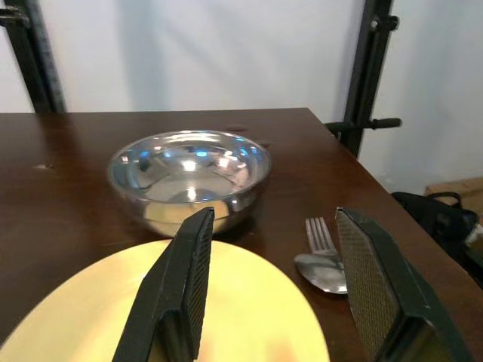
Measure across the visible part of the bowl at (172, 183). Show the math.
Real size ≈ 13.5 cm
Edges: (113, 187), (266, 177)
Size in the image = √((266 − 113)² + (187 − 177)²) = 153 px
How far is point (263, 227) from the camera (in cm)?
31.9
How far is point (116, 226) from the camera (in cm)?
31.7
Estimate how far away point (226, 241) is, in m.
0.297
